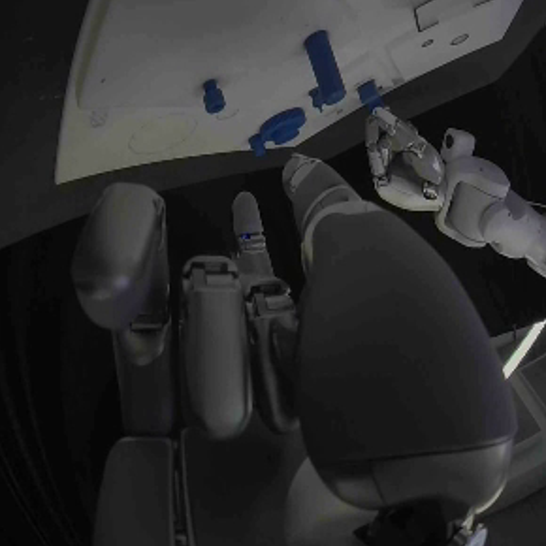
nearest pick (the spot at x=96, y=95, the spot at x=130, y=140)	The spot at x=96, y=95
depth excess of the spot at x=507, y=289 over the spot at x=187, y=149	705 millimeters
the spot at x=130, y=140 ↔ the spot at x=96, y=95 distance	95 millimeters
camera-to-spot at x=142, y=160 distance	233 millimeters
